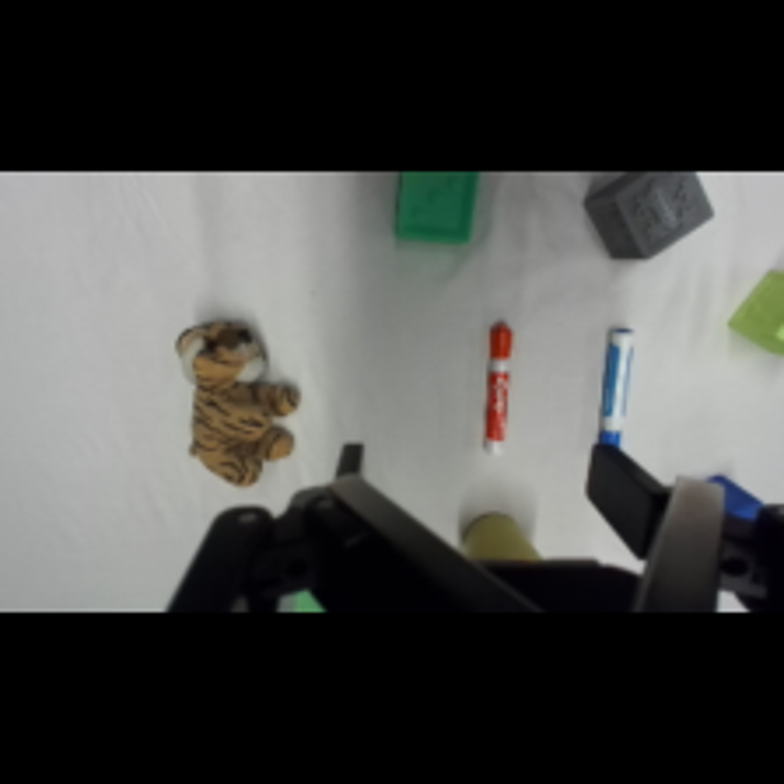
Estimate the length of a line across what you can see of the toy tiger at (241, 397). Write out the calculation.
Real size ≈ 13.5 cm
Edges: (231, 321), (253, 480)
Apparent size = √((253 − 231)² + (480 − 321)²) = 161 px
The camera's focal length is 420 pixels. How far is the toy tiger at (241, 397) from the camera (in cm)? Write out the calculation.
Depth = focal length × real size / apparent size = 420 × 13.5 / 161 = 35.2 cm
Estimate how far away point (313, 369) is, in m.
0.40
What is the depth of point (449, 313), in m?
0.39
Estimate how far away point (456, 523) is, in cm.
45.8
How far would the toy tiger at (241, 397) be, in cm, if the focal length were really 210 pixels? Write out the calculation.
Depth = focal length × real size / apparent size = 210 × 13.5 / 161 = 17.6 cm
